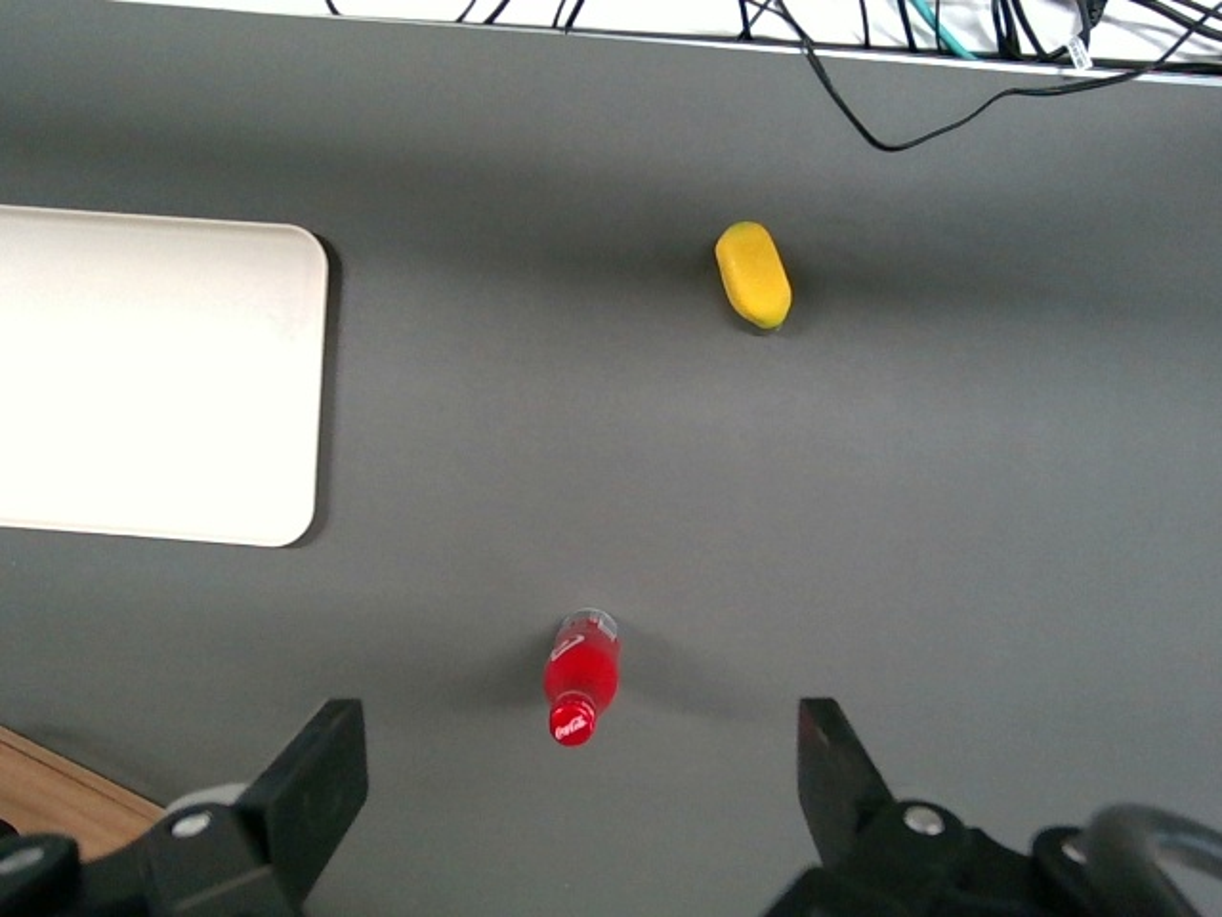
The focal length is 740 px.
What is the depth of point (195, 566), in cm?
62.0
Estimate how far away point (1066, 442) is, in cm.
61.4
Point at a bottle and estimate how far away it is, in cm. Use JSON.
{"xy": [583, 663], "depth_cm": 49.5}
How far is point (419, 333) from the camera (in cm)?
61.2
